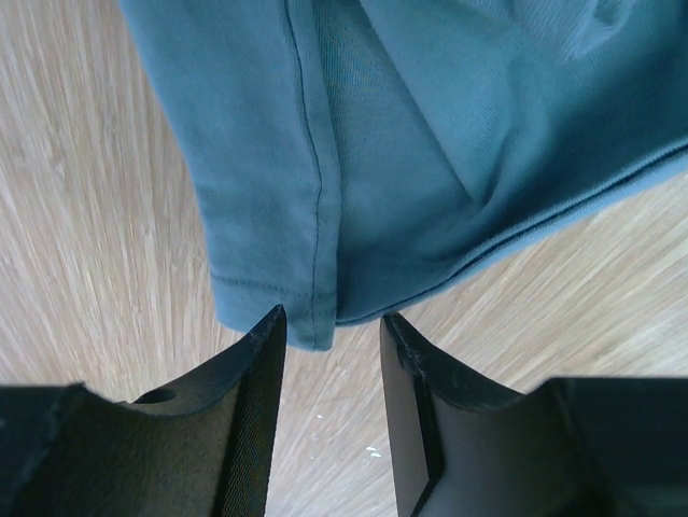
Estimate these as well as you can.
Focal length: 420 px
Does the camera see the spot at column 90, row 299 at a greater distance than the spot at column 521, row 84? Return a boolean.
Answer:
True
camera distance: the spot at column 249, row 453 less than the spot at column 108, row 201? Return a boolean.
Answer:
True
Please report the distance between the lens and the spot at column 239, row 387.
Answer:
Close to 7.8 centimeters.
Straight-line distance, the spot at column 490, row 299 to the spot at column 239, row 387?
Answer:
Looks like 11.7 centimeters.
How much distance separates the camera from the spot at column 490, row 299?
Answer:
About 16.6 centimeters from the camera.
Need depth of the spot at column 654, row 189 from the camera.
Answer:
It's 12.0 centimeters away.
